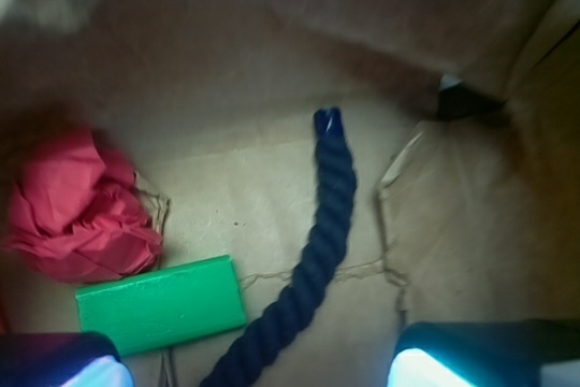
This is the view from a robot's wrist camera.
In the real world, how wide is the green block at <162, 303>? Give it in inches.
1.2 in
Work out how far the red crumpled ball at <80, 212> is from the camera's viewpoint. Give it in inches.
4.6 in
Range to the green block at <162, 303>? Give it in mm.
137 mm
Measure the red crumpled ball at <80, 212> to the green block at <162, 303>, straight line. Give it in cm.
4.6 cm
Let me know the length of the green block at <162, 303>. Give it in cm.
6.2 cm
